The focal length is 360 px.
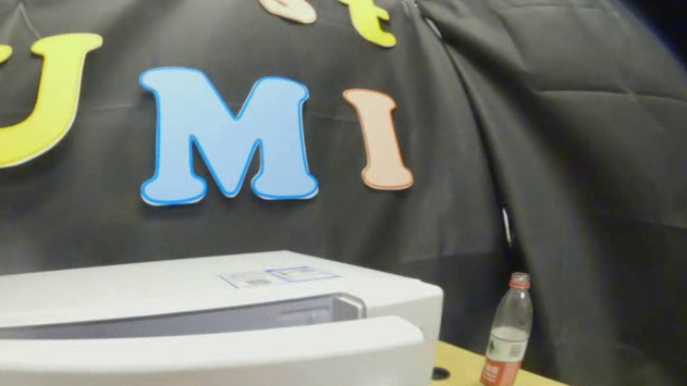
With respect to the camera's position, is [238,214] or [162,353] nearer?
[162,353]

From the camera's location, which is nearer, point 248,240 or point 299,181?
point 248,240

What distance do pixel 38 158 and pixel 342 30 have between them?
91.2 cm

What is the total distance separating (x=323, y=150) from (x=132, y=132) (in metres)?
0.425

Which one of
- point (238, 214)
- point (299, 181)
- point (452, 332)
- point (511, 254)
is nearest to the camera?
point (238, 214)

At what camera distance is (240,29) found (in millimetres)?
754

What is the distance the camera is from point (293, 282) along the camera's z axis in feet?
0.890

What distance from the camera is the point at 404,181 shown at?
0.946 metres

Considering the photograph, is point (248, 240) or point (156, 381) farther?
point (248, 240)

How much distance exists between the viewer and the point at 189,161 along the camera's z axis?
1.981ft

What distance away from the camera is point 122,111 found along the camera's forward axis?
53.4cm

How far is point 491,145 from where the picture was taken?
3.587ft

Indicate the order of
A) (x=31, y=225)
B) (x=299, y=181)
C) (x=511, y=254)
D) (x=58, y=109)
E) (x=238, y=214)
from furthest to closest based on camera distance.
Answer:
(x=511, y=254)
(x=299, y=181)
(x=238, y=214)
(x=58, y=109)
(x=31, y=225)

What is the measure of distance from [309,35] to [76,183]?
0.742 meters

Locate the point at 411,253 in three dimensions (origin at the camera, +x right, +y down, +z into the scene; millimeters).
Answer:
(180, 170, 892)

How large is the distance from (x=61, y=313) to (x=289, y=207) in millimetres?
582

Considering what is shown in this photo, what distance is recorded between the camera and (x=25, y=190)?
39.5 cm

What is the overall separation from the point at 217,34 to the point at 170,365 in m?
0.815

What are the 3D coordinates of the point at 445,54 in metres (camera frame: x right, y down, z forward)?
(0.443, -0.639, 1.260)

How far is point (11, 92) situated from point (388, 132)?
2.919 ft

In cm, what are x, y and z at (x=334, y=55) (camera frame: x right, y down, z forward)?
(0.5, -44.6, 93.3)

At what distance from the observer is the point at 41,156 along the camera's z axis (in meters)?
0.422

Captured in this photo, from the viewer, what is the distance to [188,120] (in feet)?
2.025
